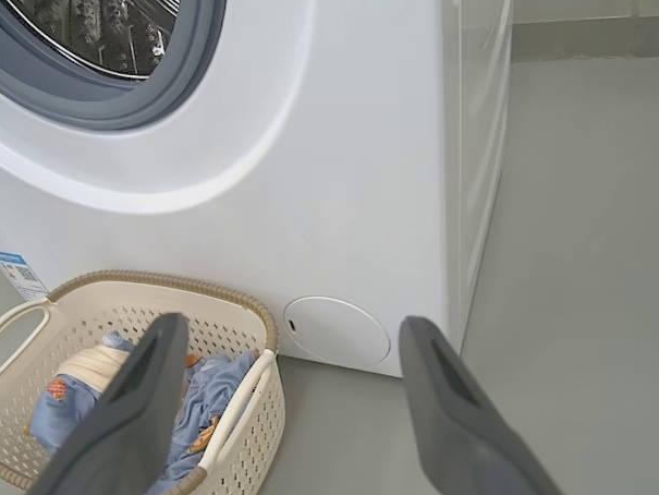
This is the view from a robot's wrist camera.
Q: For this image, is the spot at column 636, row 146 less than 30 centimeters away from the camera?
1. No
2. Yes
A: 1. No
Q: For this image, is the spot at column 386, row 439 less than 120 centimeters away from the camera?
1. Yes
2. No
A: 1. Yes
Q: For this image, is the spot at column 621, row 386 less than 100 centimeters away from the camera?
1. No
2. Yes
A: 2. Yes
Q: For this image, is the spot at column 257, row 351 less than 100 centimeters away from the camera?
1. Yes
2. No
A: 1. Yes
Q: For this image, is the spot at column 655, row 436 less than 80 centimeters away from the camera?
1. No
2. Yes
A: 2. Yes
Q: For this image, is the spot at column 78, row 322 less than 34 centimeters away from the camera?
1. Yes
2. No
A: 2. No
